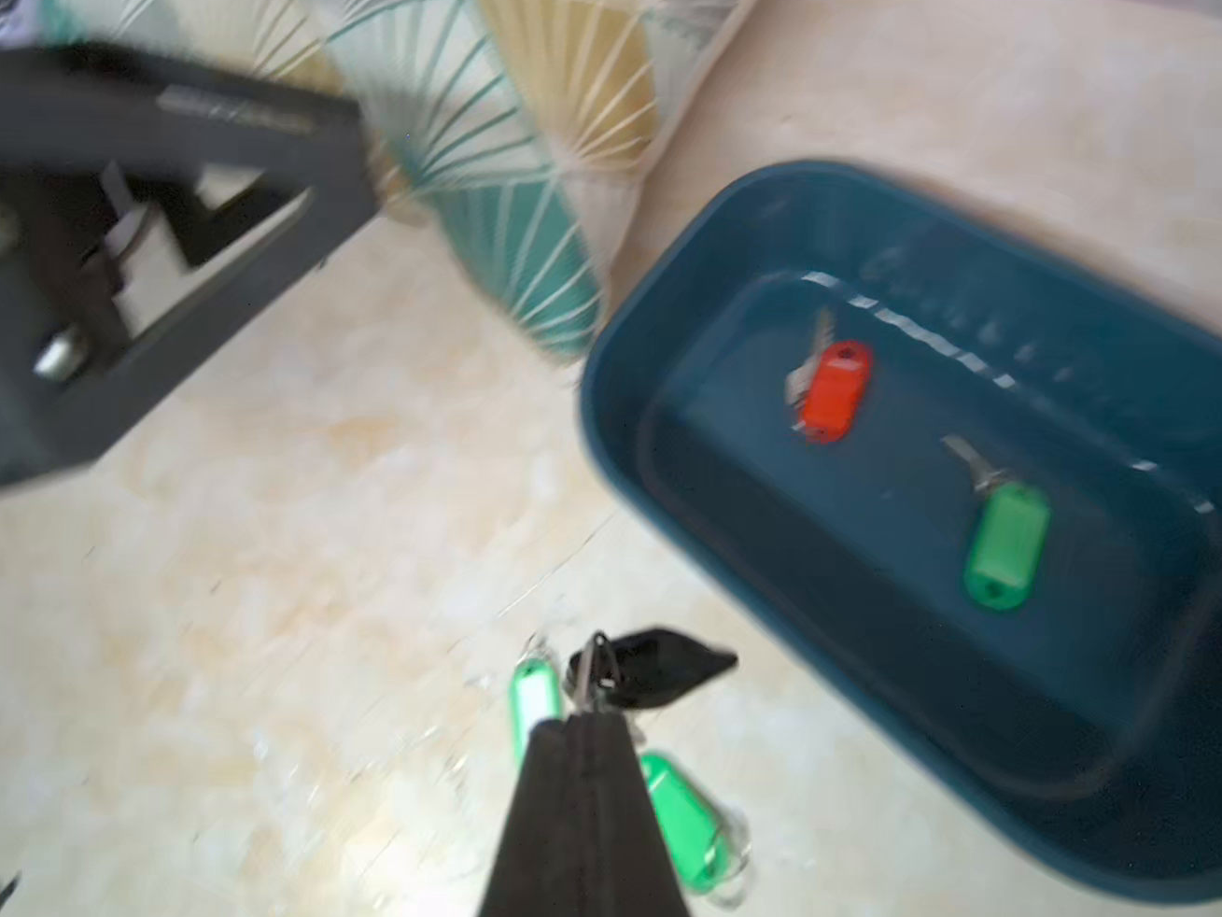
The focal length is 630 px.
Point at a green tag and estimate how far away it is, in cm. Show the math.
Position in the image: (1018, 510)
Opposite edges: (989, 608), (1024, 485)
Span in the image = sqrt((1024 - 989)^2 + (608 - 485)^2) = 128 px
True span: about 4.9 cm
Distance = focal length * true span / span in the image = 630 * 4.9 / 128 = 24.1 cm
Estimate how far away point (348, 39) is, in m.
0.27
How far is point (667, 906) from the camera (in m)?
0.06
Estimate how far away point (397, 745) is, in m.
0.29
